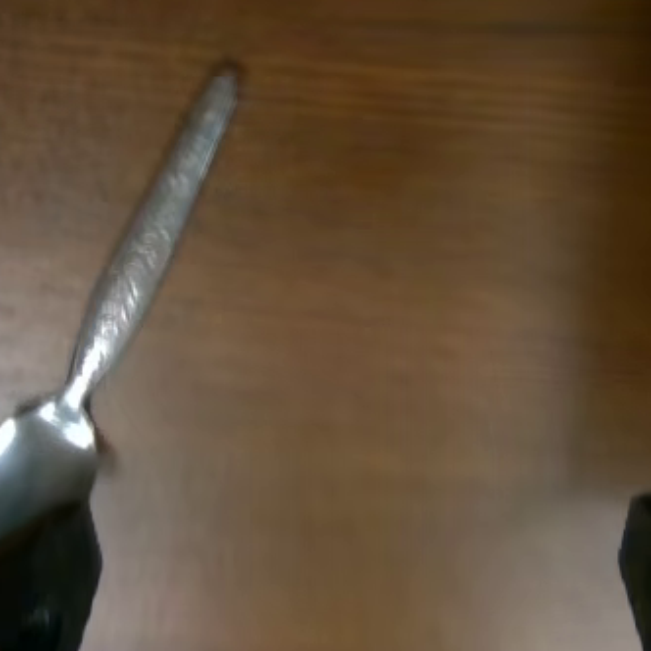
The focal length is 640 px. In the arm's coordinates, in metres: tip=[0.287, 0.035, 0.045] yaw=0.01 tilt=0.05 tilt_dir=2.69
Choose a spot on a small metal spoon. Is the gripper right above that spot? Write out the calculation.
Small metal spoon: at (34, 471)
Going straight down, the gripper lands at: (372, 348)
Offset right in the picture: about -0.083 m
Offset up in the picture: about -0.035 m
Picture right, in the arm's axes = (cos(yaw), sin(yaw)) = (cos(0.01), sin(0.01)) = (1.000, 0.010)
Picture up, in the arm's axes = (-sin(yaw), cos(yaw)) = (-0.010, 1.000)
Move = offset right * picture right + offset up * picture up = -0.083 * (1.000, 0.010) + (-0.035) * (-0.010, 1.000) = (-0.083, -0.036) m
Goal = tip + move = (0.287, 0.035) + (-0.083, -0.036) = (0.204, -0.001) m
Distance to move = sqrt((-0.083)^2 + (-0.036)^2) = 0.090 m
Lined up (within 0.02 m)? 0.090 >= 0.02, so no
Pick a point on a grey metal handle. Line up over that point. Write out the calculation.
Grey metal handle: at (124, 291)
Going straight down, the gripper lands at: (372, 348)
Offset right in the picture: about -0.056 m
Offset up in the picture: about 0.013 m
Picture right, in the arm's axes = (cos(yaw), sin(yaw)) = (cos(0.01), sin(0.01)) = (1.000, 0.010)
Picture up, in the arm's axes = (-sin(yaw), cos(yaw)) = (-0.010, 1.000)
Move = offset right * picture right + offset up * picture up = -0.056 * (1.000, 0.010) + 0.013 * (-0.010, 1.000) = (-0.056, 0.012) m
Goal = tip + move = (0.287, 0.035) + (-0.056, 0.012) = (0.231, 0.047) m
Distance to move = sqrt((-0.056)^2 + 0.012^2) = 0.057 m
Lined up before moving (within 0.02 m)? 0.057 >= 0.02, so no
